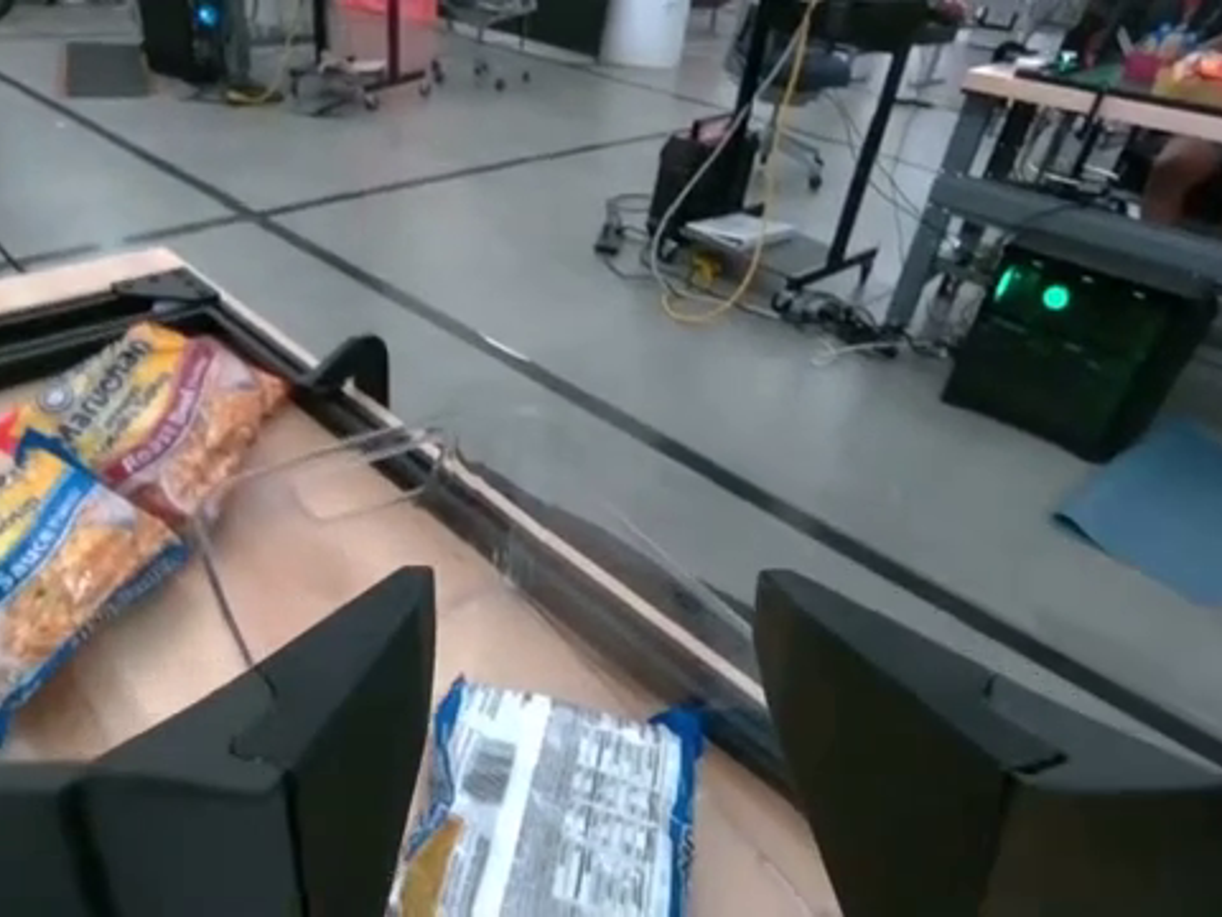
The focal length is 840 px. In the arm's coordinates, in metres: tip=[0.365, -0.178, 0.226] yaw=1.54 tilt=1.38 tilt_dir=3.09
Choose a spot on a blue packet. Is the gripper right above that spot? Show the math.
Blue packet: at (548, 790)
Going straight down, the gripper lands: below the image
Error right in the image ~ 0.007 m
Error up in the image ~ 0.080 m
Image right, in the arm's axes = (cos(yaw), sin(yaw)) = (cos(1.54), sin(1.54)) = (0.031, 1.000)
Image up, in the arm's axes = (-sin(yaw), cos(yaw)) = (-1.000, 0.031)
Move = error right * image right + error up * image up = 0.007 * (0.031, 1.000) + 0.080 * (-1.000, 0.031) = (-0.080, 0.009) m
New position = tip + move = (0.365, -0.178) + (-0.080, 0.009) = (0.285, -0.169) m
Length of the move = sqrt((-0.080)**2 + 0.009**2) = 0.081 m
Lined up (within 0.02 m)? 0.081 >= 0.02, so no
